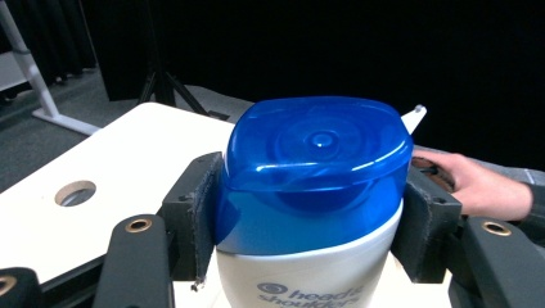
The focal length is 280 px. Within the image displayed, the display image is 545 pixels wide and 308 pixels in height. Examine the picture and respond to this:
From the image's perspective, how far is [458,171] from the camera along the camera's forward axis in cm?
31.8

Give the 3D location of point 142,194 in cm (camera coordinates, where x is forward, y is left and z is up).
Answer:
(38.8, 18.2, -5.6)

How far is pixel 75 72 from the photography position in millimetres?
1928

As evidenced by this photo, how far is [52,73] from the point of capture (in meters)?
1.825

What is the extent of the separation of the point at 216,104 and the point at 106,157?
1.060m

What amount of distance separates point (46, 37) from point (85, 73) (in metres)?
0.340

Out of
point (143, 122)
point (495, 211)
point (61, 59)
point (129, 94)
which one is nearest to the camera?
point (495, 211)

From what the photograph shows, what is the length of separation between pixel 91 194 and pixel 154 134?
0.142m

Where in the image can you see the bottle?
(309, 275)

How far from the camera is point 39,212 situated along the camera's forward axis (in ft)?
1.154

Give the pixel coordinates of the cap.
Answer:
(315,167)

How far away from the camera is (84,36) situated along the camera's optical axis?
188.2 cm

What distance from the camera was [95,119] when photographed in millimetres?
1594

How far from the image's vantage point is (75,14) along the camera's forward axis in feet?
5.833

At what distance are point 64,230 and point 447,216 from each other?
1.332 ft

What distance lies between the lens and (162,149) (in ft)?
1.518

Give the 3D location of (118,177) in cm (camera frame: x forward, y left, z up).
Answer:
(40.8, 22.6, -3.5)

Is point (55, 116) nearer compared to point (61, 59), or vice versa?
point (55, 116)

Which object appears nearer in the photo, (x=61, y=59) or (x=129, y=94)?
(x=129, y=94)
